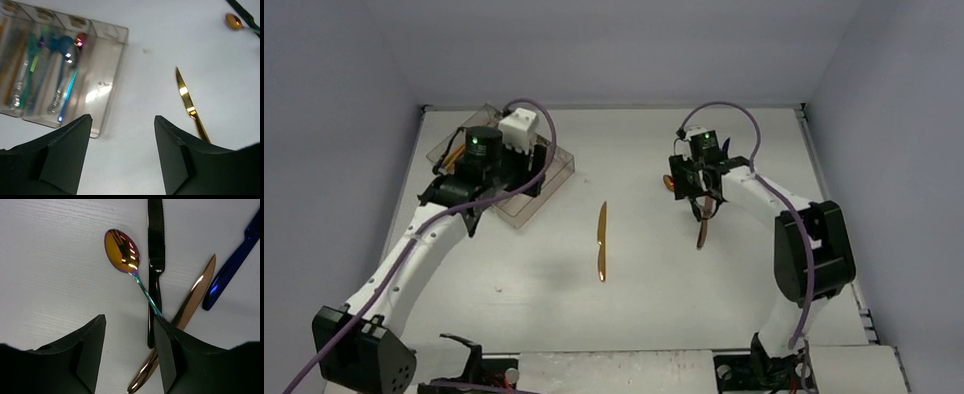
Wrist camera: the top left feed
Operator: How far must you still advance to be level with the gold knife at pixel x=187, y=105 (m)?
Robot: About 0.137 meters, forward only.
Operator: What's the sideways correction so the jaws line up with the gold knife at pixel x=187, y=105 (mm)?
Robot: My estimate is 139 millimeters right.
